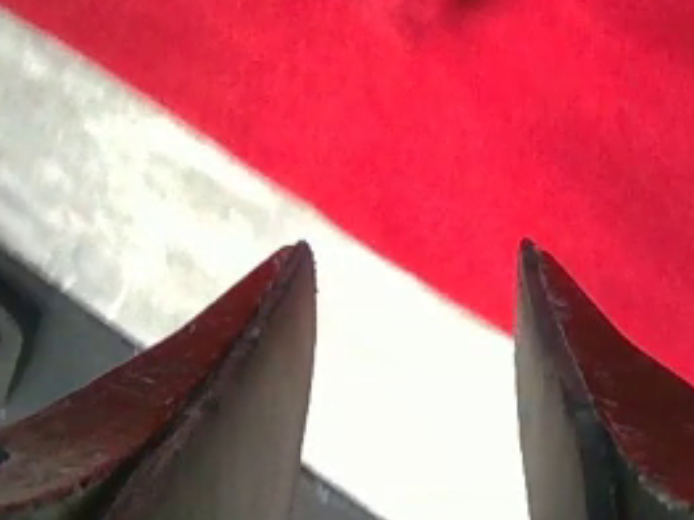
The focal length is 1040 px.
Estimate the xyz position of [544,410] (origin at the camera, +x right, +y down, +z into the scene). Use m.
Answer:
(0.021, 0.016, 0.109)

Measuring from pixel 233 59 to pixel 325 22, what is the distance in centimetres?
3.0

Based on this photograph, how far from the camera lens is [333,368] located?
11.89 inches

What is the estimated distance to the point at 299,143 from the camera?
24.4 centimetres

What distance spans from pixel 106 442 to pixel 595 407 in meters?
0.040

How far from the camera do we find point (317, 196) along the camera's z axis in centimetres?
25.1

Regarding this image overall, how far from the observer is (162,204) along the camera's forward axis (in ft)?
0.960

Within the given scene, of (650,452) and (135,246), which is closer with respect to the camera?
(650,452)

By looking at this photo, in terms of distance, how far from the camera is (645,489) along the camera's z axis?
6.6 centimetres

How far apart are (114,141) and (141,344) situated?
0.083 m

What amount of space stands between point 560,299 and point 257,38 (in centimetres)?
13.2

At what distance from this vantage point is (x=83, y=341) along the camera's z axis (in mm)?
358

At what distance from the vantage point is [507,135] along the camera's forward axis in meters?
0.213

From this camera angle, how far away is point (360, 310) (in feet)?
0.921

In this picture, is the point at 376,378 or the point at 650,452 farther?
the point at 376,378

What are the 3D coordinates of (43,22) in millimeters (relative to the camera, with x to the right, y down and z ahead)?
(-75, -59, 261)

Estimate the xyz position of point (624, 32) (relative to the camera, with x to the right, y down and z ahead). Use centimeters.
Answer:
(5.1, -4.2, 18.6)

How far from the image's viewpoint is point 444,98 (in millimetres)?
215

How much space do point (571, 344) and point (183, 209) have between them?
19.9 cm

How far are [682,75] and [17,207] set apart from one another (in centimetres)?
21.7
